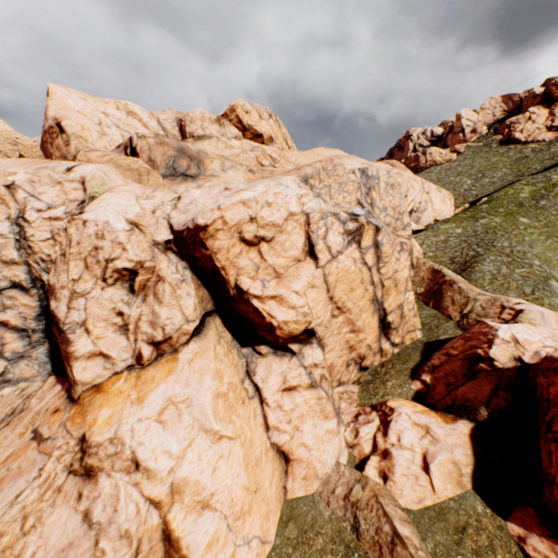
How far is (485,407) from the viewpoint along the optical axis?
15.2 metres

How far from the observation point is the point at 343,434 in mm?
16094

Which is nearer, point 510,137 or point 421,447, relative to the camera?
point 421,447

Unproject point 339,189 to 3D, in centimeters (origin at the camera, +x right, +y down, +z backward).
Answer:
(409, -603, -1883)

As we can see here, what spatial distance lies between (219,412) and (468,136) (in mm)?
92420

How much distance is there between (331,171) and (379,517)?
1962 centimetres

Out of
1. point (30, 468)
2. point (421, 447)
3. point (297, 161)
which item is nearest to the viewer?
point (30, 468)

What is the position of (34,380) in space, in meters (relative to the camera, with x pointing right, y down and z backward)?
(-15.93, 6.62, -18.17)

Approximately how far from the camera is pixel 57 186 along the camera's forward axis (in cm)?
1861

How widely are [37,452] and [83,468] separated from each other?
8.05ft

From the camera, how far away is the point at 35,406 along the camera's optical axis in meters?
16.4

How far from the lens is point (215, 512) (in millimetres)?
11703

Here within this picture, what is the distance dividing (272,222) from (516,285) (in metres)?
24.5

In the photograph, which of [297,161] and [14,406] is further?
[297,161]

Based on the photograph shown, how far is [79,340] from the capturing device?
1435cm

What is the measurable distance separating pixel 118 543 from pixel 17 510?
4.30m

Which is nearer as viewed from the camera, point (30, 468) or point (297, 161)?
point (30, 468)

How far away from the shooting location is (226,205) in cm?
1467

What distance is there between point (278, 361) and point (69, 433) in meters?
10.4

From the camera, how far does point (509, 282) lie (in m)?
25.9

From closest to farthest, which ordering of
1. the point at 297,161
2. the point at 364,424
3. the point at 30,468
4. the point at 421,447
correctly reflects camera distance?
the point at 30,468, the point at 421,447, the point at 364,424, the point at 297,161

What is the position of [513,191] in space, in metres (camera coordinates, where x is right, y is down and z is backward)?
(33.75, -12.63, -40.22)

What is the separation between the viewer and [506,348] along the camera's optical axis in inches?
673
